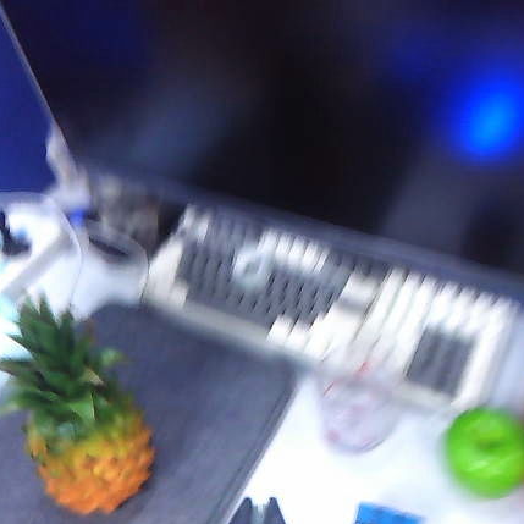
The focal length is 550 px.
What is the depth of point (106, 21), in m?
0.454
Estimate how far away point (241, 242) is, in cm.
72.6
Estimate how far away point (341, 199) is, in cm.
50.0
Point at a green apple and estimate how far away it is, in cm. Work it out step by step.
Pixel: (490, 446)
Edges: (454, 476), (522, 425)
Size in the image = √((522 - 454)² + (476 - 425)²) = 85 px
True size ≈ 8.2 cm
Distance from the camera = focal length · true size / size in the image = 550 · 8.2 / 85 = 53.1 cm
